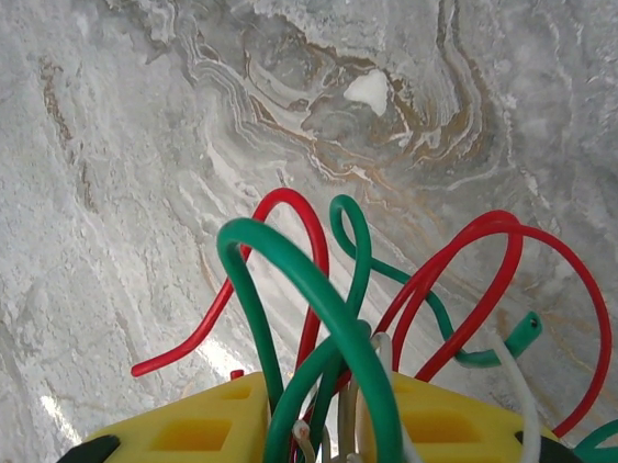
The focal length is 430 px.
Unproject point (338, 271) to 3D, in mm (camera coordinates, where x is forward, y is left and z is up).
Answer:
(180, -12, -17)

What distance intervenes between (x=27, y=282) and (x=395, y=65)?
237 mm

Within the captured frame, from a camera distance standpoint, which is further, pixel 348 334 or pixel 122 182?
pixel 122 182

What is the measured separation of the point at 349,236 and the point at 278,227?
0.03 meters

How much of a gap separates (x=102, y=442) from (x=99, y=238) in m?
0.19

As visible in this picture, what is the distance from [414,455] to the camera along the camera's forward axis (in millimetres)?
58

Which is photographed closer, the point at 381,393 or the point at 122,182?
the point at 381,393

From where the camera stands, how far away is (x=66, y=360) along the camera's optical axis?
0.23 meters

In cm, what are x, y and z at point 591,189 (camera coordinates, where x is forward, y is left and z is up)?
(14.8, -9.9, 1.5)

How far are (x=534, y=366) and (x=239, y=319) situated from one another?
11.9 centimetres

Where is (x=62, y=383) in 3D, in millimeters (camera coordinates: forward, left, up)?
(230, 133, -82)

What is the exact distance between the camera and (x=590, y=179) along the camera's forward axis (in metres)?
0.15

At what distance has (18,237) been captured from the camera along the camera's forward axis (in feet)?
0.86

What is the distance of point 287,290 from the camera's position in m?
0.19

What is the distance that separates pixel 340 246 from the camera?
0.17m

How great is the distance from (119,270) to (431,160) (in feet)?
0.55

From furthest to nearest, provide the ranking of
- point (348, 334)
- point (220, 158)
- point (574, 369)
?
point (220, 158) > point (574, 369) > point (348, 334)

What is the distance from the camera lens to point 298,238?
0.621 feet

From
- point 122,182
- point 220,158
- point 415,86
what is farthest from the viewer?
point 122,182

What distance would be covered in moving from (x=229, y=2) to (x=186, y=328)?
169 millimetres

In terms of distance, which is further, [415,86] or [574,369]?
[415,86]

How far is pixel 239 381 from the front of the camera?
0.279 feet

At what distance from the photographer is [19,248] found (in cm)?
25.9
